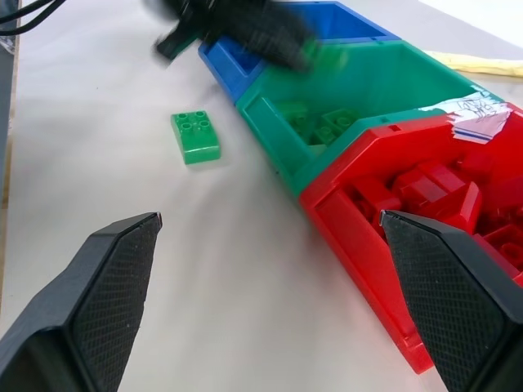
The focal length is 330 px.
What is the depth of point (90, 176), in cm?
25.7
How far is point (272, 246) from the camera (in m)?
0.227
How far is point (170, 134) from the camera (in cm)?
30.5
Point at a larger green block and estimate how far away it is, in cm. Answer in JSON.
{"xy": [387, 79], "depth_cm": 32.6}
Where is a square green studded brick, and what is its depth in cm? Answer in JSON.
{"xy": [193, 128], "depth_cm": 29.0}
